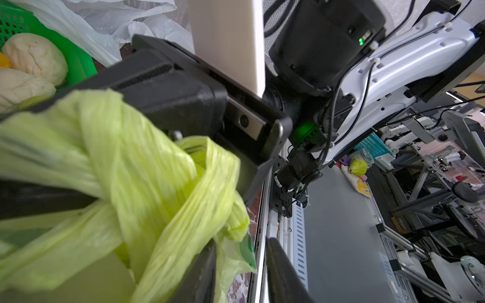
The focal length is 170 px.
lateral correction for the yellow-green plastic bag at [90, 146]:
Left.
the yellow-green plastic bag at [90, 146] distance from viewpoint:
5.1cm.
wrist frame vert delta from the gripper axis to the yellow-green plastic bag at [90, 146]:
6.6cm up.
